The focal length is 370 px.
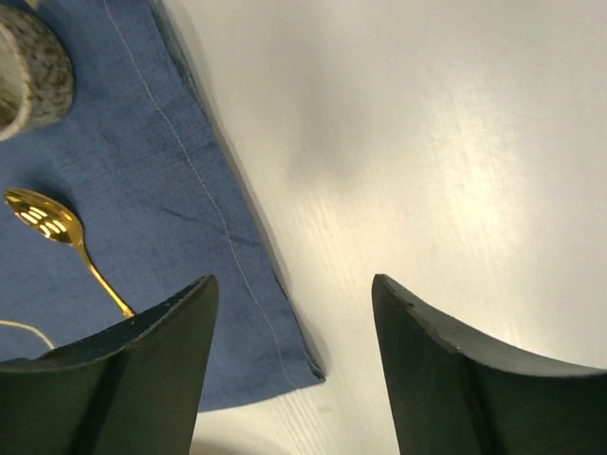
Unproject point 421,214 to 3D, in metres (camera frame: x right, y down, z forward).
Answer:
(0.070, -0.009, 0.219)

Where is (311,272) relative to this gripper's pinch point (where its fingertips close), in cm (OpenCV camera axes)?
(0.9, 0.8, 9.8)

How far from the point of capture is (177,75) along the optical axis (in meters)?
0.199

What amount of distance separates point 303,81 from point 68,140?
155mm

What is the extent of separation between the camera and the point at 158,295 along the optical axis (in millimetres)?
271

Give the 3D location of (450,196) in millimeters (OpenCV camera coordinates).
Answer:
(85, -19, 212)

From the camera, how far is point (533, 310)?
23.3cm

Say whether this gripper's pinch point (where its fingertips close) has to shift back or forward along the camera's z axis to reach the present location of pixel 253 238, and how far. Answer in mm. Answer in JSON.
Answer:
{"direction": "forward", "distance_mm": 87}

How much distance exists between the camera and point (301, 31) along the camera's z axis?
0.623ft

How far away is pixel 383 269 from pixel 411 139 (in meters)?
0.083

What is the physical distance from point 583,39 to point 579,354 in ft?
0.626

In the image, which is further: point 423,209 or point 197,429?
point 197,429

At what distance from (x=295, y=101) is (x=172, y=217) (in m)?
0.108

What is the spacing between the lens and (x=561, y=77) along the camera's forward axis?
18.1 cm

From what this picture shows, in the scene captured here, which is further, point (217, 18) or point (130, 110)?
point (130, 110)

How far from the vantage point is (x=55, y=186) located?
248 millimetres

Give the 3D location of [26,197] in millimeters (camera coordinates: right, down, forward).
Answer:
(-177, -21, 235)

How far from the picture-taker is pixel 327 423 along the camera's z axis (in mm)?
302

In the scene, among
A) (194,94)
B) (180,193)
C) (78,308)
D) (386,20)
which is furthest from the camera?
(78,308)

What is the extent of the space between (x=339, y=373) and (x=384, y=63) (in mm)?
213

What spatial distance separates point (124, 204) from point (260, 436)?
22.7cm

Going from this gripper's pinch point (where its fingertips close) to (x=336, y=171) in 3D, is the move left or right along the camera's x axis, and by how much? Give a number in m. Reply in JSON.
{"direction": "right", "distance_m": 0.023}

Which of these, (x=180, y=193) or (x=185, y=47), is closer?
(x=185, y=47)

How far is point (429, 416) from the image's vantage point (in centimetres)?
8.7

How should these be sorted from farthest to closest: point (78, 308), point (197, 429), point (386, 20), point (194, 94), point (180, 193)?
point (197, 429), point (78, 308), point (180, 193), point (194, 94), point (386, 20)

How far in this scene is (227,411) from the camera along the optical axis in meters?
0.316

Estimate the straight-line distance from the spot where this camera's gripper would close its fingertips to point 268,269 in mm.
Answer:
96
